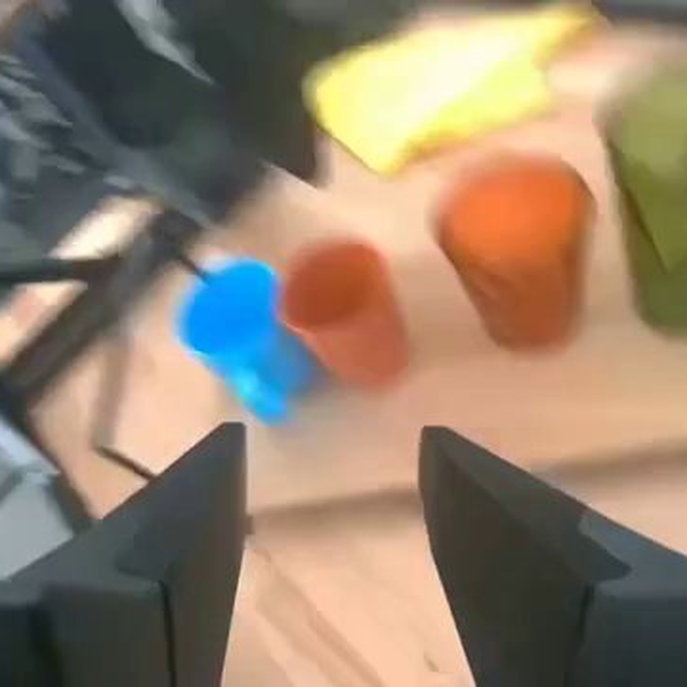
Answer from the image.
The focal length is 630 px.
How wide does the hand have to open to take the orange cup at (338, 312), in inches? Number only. 2.9
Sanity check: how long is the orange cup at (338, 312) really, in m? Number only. 0.117
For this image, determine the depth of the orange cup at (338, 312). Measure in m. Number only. 0.464
